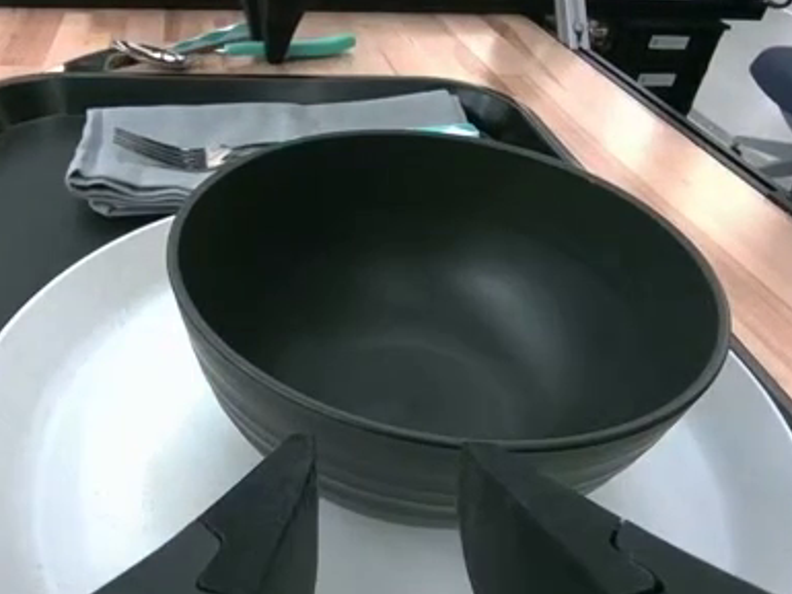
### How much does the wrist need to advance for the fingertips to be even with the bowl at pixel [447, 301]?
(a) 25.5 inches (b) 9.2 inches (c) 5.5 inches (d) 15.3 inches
c

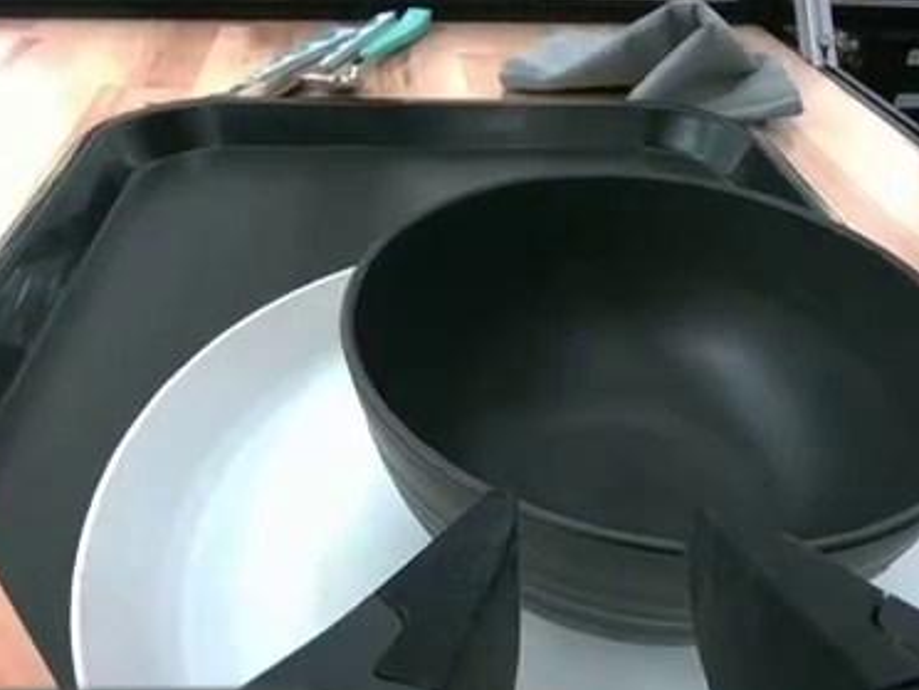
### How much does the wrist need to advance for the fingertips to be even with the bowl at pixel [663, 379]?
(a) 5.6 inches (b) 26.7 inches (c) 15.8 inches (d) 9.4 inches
a

